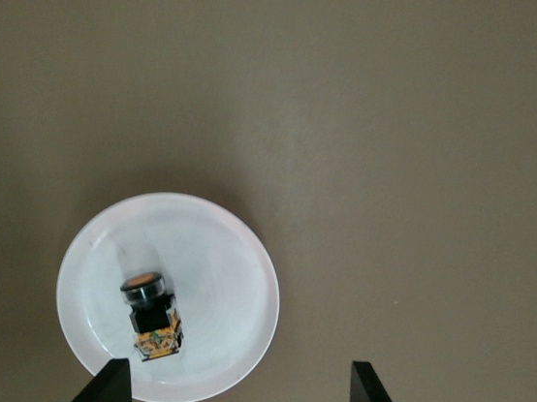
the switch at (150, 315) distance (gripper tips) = 15.4 centimeters
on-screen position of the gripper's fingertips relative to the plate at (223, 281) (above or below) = below
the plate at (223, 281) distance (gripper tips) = 16.3 centimeters
